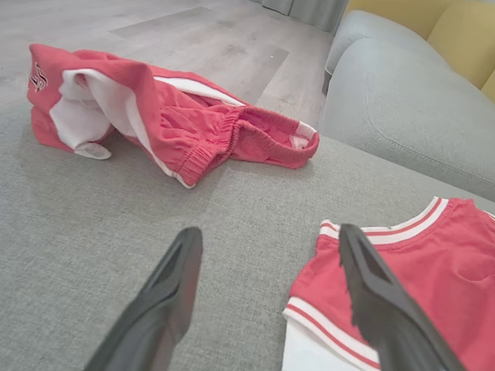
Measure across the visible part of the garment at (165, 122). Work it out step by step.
Actual size ≈ 23.4 cm
Edge pixels: (30, 82), (303, 164)
Size in the image = √((303 - 30)² + (164 - 82)²) = 285 px
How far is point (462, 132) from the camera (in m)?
0.729
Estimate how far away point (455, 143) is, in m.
0.687
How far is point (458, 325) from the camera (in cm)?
22.3
